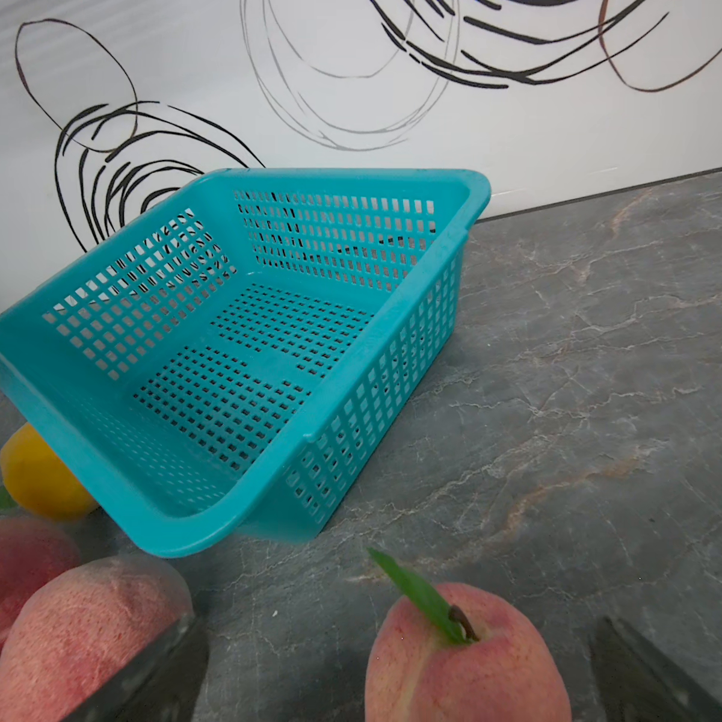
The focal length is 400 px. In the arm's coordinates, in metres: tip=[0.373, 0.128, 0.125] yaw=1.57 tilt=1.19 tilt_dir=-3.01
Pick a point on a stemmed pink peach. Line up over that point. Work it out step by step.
Stemmed pink peach: at (465, 656)
Spot straight below the gripper: (458, 635)
Error right in the image ≈ 0.003 m
Error up in the image ≈ -0.007 m
Image right, in the arm's axes = (cos(yaw), sin(yaw)) = (cos(1.57), sin(1.57)) = (0.001, 1.000)
Image up, in the arm's axes = (-sin(yaw), cos(yaw)) = (-1.000, 0.001)
Move = error right · image right + error up · image up = 0.003 · (0.001, 1.000) + (-0.007) · (-1.000, 0.001) = (0.007, 0.003) m
Goal = tip + move = (0.373, 0.128) + (0.007, 0.003) = (0.380, 0.131) m
Length of the move = √(0.007² + 0.003²) = 0.008 m
Already lined up (within 0.02 m)? 0.008 < 0.02, so yes
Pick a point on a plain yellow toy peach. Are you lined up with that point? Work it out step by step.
Plain yellow toy peach: at (41, 476)
Spot straight below the gripper: (458, 635)
Error right in the image ≈ -0.280 m
Error up in the image ≈ 0.096 m
Image right, in the arm's axes = (cos(yaw), sin(yaw)) = (cos(1.57), sin(1.57)) = (0.001, 1.000)
Image up, in the arm's axes = (-sin(yaw), cos(yaw)) = (-1.000, 0.001)
Move = error right · image right + error up · image up = -0.280 · (0.001, 1.000) + 0.096 · (-1.000, 0.001) = (-0.096, -0.280) m
Goal = tip + move = (0.373, 0.128) + (-0.096, -0.280) = (0.277, -0.152) m
Length of the move = √((-0.096)² + (-0.280)²) = 0.296 m
Lined up (within 0.02 m)? 0.296 ≥ 0.02, so no
